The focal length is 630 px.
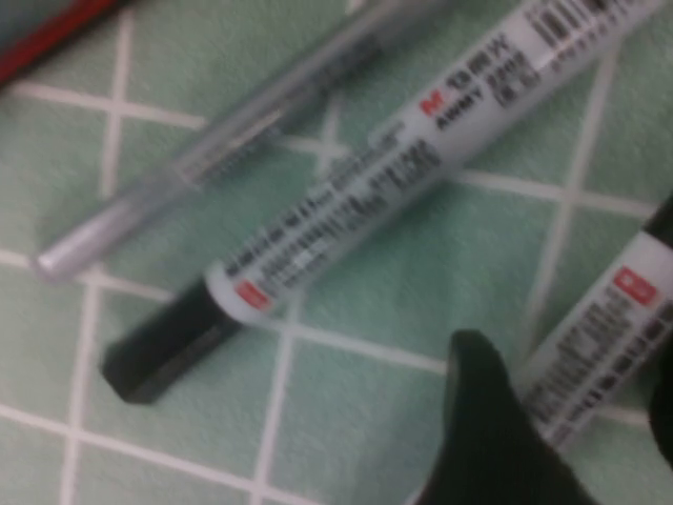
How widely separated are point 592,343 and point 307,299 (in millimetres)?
56

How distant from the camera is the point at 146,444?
0.151m

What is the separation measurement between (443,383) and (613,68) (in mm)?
68

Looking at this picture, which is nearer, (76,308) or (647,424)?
(647,424)

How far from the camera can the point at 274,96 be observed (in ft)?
0.414

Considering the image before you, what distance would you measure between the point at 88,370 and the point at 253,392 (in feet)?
0.133

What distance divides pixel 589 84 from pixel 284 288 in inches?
2.62

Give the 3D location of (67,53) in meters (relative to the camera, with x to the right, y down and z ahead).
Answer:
(-0.055, -0.044, 0.136)

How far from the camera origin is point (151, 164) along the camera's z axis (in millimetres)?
137

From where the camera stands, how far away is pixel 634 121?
115 millimetres

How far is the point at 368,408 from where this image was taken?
13.8 centimetres

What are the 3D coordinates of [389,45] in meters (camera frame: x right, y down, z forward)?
(0.011, -0.040, 0.119)

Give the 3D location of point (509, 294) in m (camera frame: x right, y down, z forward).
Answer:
(0.036, 0.007, 0.127)

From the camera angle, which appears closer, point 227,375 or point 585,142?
point 585,142

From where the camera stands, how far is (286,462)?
0.476 ft

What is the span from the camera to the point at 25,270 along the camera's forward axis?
0.149 metres

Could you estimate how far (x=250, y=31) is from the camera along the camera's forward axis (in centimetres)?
12.7

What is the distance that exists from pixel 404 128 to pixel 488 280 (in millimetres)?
37

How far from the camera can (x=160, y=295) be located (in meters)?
0.142

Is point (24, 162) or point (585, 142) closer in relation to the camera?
point (585, 142)

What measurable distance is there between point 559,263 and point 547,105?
0.099 ft
